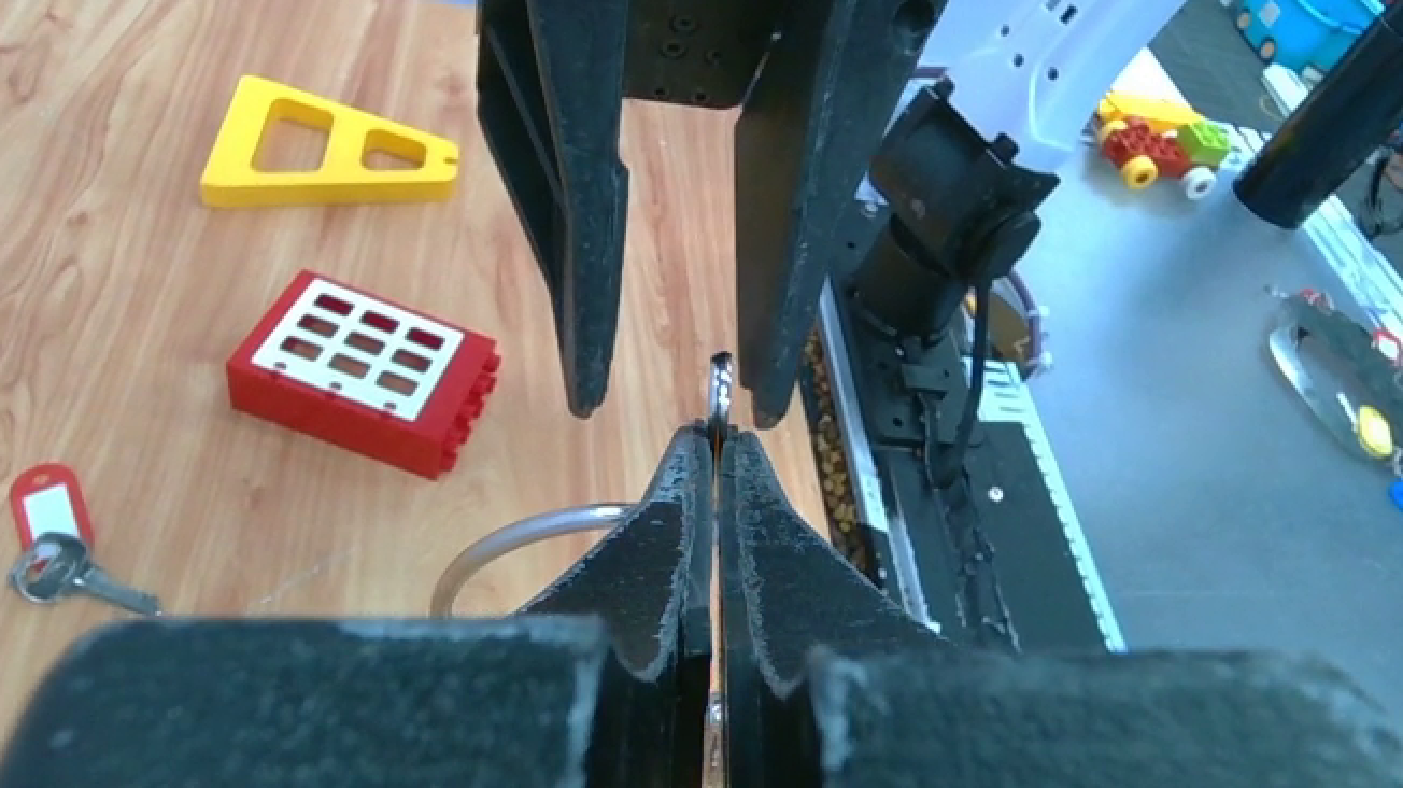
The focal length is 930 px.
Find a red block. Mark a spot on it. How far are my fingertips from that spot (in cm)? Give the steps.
Where the fingertips would meet: at (718, 445), depth ≈ 14.9 cm
Red block: at (358, 371), depth ≈ 40.2 cm
Ahead = object depth - fingertip depth = 40.2 - 14.9 = 25.3 cm
Right of the fingertips ≈ -15.8 cm
Down from the fingertips ≈ -0.2 cm
Straight-line distance = √(ahead² + right² + down²) = √(25.3² + (-15.8)² + (-0.2)²) = 29.8 cm
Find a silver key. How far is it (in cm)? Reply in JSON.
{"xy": [54, 573], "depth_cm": 34.0}
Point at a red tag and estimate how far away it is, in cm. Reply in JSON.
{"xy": [48, 494], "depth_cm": 35.9}
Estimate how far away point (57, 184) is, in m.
0.458
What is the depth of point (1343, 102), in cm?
75.6
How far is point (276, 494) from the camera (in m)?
0.390
